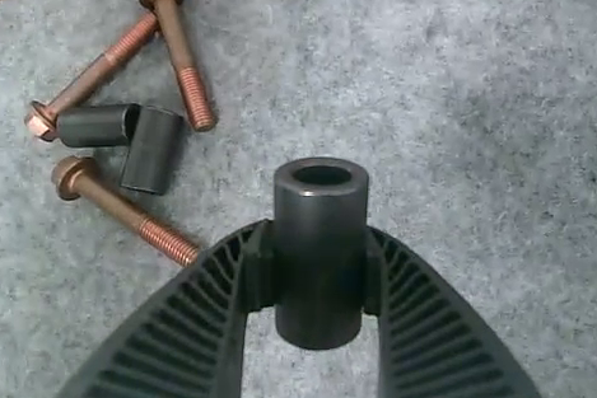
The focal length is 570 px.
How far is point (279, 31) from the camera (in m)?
0.249
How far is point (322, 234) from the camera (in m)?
0.111
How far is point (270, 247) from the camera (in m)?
0.121
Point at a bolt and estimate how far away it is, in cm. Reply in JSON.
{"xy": [75, 177], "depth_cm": 24.1}
